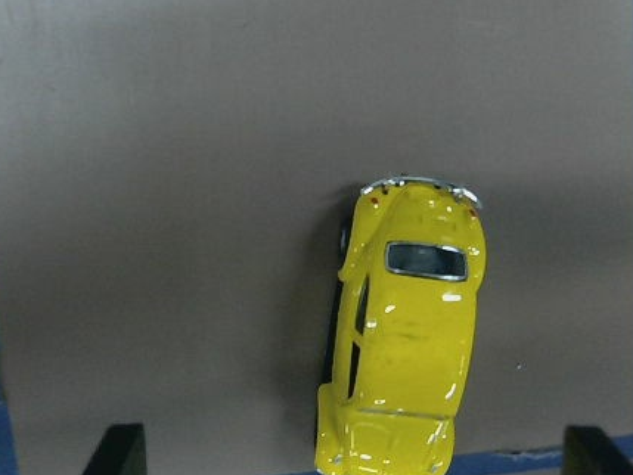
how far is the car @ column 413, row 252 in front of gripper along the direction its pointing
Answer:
Around 4.6cm
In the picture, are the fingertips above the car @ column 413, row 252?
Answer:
No
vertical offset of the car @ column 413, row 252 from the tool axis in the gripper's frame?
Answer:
3.6cm up
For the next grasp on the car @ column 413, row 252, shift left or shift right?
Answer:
Right
